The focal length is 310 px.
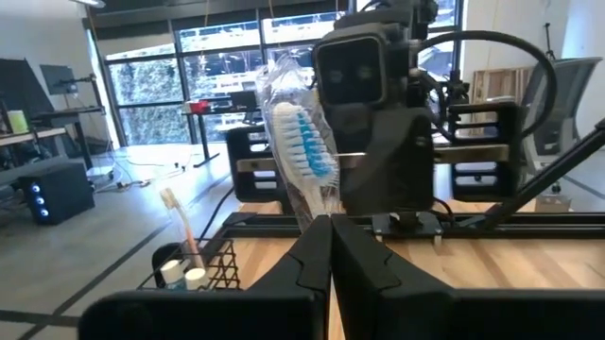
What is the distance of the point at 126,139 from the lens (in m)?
5.122

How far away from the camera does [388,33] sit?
0.627ft

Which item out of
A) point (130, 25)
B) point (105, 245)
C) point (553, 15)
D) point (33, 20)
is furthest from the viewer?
point (130, 25)

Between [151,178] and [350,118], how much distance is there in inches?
167.54

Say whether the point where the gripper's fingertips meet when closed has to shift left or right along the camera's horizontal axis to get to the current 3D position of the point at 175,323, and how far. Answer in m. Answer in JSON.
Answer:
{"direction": "left", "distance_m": 0.025}

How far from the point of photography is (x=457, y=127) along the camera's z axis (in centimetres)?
18.6

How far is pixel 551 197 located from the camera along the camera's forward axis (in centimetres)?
64.4

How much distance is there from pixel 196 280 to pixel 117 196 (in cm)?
377.2

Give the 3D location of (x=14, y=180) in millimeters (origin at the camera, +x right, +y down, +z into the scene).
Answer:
(-2718, 75, 2838)

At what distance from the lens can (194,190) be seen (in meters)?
3.543

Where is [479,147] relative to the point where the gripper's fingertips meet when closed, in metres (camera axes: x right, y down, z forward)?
(0.091, -0.034, 0.066)

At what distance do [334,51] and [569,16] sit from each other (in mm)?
4786

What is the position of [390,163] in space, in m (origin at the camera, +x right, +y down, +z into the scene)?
(0.044, -0.005, 0.158)

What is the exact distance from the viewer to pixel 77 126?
3.607 metres

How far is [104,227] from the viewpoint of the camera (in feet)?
9.179

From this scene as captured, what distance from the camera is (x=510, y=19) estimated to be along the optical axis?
3604 millimetres

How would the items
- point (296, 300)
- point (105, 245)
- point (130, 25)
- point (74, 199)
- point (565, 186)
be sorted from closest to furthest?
point (296, 300)
point (105, 245)
point (565, 186)
point (74, 199)
point (130, 25)

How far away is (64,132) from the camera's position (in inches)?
132.67

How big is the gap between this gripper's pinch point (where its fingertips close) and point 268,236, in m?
0.538

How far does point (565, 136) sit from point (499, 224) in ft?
6.264

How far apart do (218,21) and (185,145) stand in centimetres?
197.9

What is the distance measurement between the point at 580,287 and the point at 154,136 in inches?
216.67

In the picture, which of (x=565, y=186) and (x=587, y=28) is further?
(x=587, y=28)

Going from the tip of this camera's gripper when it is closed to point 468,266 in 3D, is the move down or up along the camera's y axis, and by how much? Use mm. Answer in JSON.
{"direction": "down", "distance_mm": 130}

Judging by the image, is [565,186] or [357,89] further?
[565,186]

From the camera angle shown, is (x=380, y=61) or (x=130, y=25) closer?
(x=380, y=61)

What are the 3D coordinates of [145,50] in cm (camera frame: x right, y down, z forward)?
(-247.0, -189.7, 469.9)
